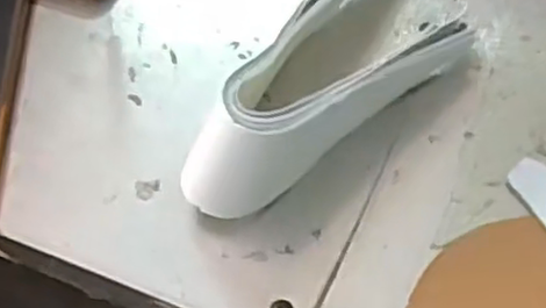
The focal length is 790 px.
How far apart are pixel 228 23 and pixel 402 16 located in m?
0.095

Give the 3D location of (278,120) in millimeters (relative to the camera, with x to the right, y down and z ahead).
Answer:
(2, -14, 325)

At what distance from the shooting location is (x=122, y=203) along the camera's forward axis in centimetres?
38.3

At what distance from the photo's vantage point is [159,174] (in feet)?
1.283

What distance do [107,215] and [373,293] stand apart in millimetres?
130

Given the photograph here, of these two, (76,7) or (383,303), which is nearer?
(383,303)

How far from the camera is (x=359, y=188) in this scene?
377mm

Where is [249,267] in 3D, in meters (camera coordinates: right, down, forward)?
(-0.010, 0.052, 0.362)

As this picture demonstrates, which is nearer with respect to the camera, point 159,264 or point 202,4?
point 159,264

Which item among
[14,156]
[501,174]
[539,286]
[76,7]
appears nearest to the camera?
[539,286]

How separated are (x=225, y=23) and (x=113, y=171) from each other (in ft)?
0.335

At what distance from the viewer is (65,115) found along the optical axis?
0.415 metres

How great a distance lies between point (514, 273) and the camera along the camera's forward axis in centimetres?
34.1

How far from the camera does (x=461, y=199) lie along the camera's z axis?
1.199 ft

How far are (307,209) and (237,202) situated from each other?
36 mm

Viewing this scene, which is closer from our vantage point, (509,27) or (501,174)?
(501,174)

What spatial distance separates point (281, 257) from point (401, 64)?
0.103 m

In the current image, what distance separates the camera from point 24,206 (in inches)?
15.32

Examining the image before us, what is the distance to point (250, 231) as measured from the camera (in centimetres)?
37.2

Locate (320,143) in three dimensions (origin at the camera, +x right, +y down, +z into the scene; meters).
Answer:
(0.022, -0.005, 0.372)

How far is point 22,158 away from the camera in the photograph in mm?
405

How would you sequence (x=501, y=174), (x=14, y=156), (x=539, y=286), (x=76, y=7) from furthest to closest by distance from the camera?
(x=76, y=7), (x=14, y=156), (x=501, y=174), (x=539, y=286)
